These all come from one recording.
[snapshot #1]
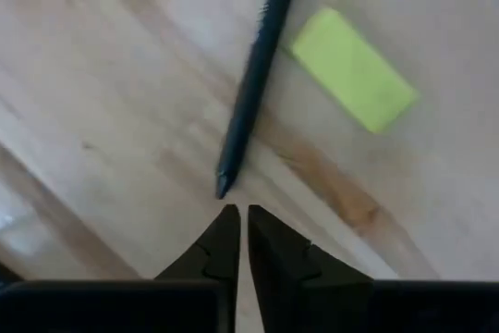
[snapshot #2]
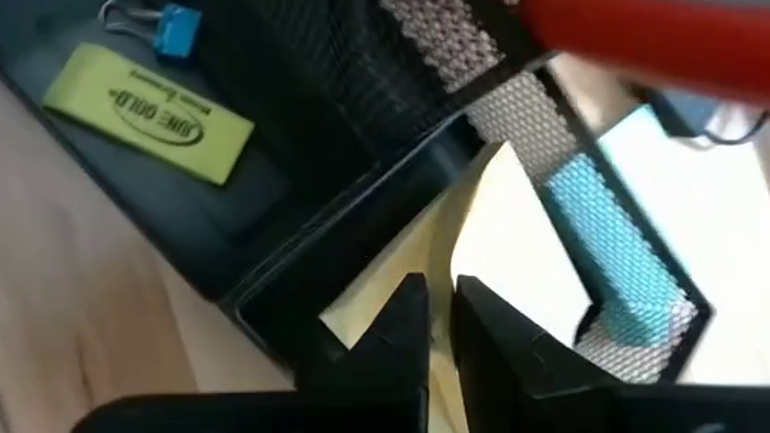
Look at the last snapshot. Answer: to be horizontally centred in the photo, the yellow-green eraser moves right.
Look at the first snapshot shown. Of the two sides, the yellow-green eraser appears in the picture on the right.
